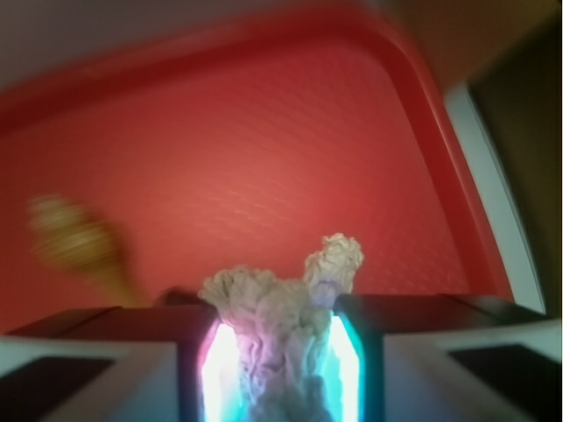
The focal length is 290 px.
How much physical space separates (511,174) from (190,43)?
0.24 metres

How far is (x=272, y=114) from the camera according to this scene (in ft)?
0.59

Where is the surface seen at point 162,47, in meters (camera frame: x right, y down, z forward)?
(-0.060, -0.096, 0.161)

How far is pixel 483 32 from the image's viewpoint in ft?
0.47

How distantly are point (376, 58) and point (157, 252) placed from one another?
7.41 inches

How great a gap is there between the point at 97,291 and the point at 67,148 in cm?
8.5

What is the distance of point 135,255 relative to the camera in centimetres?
16.2

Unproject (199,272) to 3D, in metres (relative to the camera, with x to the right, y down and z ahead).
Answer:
(-0.039, 0.032, 0.165)

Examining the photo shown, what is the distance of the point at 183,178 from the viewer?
169 mm

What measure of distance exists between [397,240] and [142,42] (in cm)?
19.2

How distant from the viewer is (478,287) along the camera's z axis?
18.1cm

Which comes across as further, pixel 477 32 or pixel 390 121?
pixel 390 121

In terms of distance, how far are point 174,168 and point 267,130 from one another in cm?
6.1

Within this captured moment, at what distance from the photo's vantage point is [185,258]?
166mm

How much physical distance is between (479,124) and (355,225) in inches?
5.01

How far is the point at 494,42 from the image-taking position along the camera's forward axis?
0.14 meters

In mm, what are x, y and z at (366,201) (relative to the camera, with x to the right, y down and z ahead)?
(62, -8, 181)

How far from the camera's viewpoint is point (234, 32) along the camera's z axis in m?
0.17

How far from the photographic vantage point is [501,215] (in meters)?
0.20
